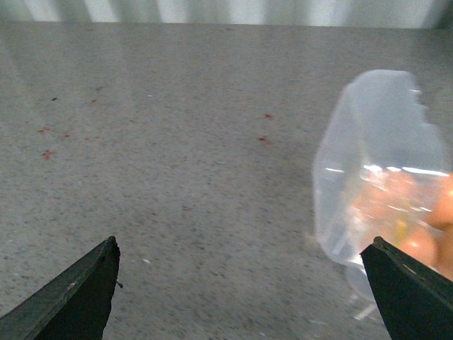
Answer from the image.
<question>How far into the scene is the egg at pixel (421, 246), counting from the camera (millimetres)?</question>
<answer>184 millimeters</answer>
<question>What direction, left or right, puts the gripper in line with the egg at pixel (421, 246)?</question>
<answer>Right</answer>
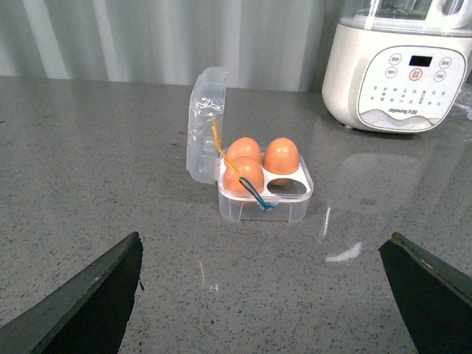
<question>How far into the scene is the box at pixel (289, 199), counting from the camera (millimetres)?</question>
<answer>289 millimeters</answer>
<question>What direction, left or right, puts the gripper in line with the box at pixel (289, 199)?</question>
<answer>Right</answer>
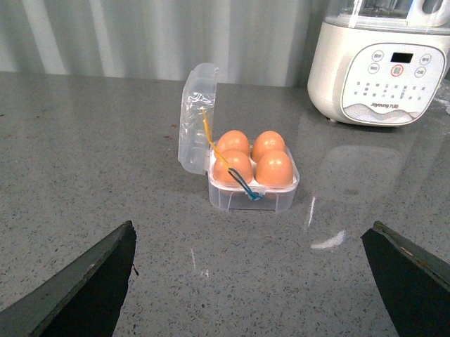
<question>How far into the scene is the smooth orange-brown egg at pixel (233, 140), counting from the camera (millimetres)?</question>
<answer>323 millimeters</answer>
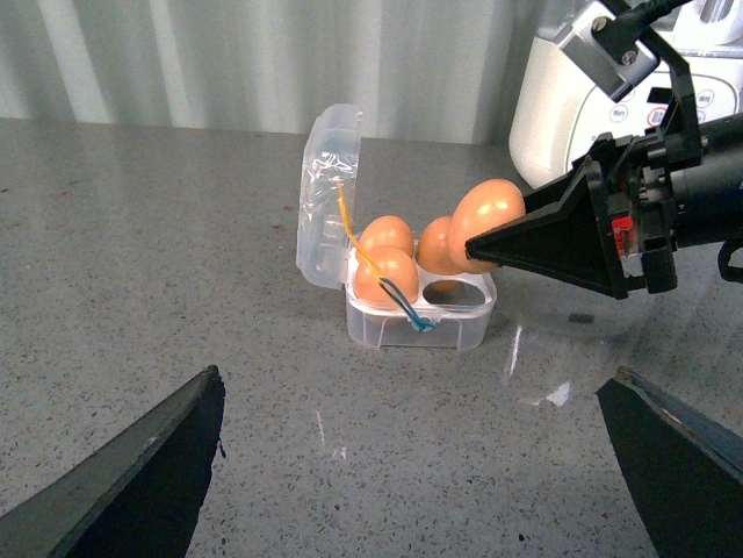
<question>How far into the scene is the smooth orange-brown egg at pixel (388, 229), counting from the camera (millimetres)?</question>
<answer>323 millimeters</answer>
